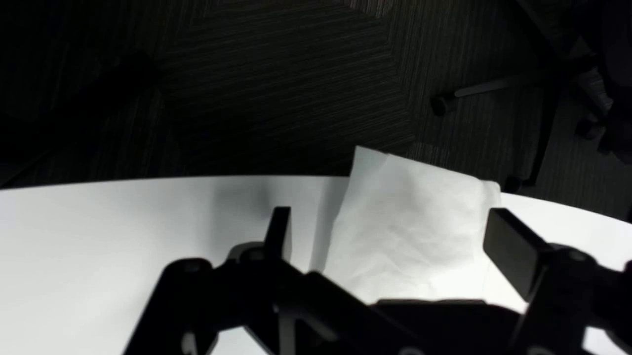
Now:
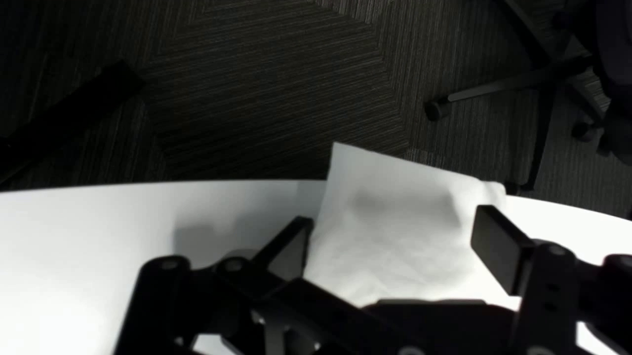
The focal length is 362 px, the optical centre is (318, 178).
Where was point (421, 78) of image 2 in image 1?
[429, 73]
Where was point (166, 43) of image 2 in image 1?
[182, 34]
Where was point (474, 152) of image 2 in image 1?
[478, 147]
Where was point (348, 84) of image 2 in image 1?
[357, 78]
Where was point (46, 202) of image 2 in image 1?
[134, 190]
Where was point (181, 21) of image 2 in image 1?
[197, 13]
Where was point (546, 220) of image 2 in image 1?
[536, 214]
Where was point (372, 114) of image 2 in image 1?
[379, 108]
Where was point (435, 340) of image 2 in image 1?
on the gripper
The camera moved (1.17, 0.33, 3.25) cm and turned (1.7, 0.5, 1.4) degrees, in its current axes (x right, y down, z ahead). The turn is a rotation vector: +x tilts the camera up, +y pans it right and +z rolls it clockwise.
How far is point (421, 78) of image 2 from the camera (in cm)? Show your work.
Same point in image 1: (429, 73)
Lens distortion: small
With the camera's turn undone = (429, 73) rotated by (-1.7, -0.5, -1.4) degrees = (422, 82)
Parallax in y = 82 - 78 = 4 px, too small to triangulate
Estimated depth ≈ 105.9 cm
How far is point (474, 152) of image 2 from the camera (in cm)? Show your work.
Same point in image 1: (478, 147)
Lens distortion: small
With the camera's turn undone = (478, 147) rotated by (-1.7, -0.5, -1.4) degrees = (473, 154)
Parallax in y = 154 - 152 = 2 px, too small to triangulate
Estimated depth ≈ 110.5 cm
